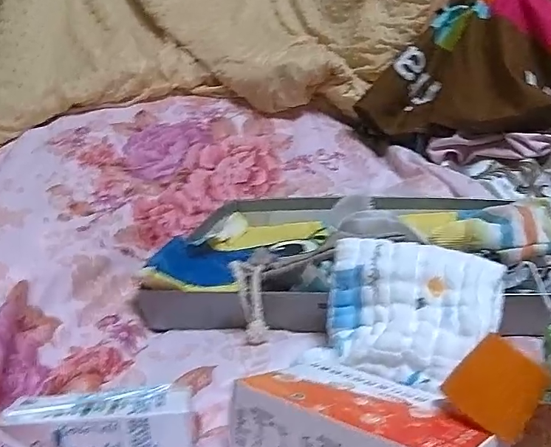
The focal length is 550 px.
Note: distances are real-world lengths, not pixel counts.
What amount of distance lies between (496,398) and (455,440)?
0.101 ft

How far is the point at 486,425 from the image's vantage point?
0.227 m

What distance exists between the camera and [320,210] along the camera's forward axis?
2.124ft

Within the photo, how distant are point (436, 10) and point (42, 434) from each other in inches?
33.98

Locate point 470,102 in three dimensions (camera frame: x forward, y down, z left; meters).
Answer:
(0.728, -0.176, -0.262)

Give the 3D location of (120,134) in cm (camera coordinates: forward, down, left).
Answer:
(78.9, -13.5, 22.9)

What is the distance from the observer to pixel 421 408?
0.829 feet

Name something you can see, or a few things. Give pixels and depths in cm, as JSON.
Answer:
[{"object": "white quilted cloth", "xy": [413, 307], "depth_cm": 35.2}, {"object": "grey shallow box", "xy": [210, 312], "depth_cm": 43.1}, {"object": "orange cup", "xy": [494, 388], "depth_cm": 23.2}, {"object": "small white carton", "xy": [91, 443], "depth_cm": 25.8}]

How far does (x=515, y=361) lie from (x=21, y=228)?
1.793 ft

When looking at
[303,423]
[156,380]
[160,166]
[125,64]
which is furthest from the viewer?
[125,64]

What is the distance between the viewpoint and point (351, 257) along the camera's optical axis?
0.373 meters

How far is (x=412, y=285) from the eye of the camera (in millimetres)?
358

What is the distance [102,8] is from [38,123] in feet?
0.882

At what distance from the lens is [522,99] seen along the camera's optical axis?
677mm

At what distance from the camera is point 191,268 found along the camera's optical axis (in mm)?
534

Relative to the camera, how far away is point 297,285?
0.424 meters

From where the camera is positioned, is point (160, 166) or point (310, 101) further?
point (310, 101)

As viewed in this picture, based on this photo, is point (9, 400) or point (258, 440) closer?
point (258, 440)
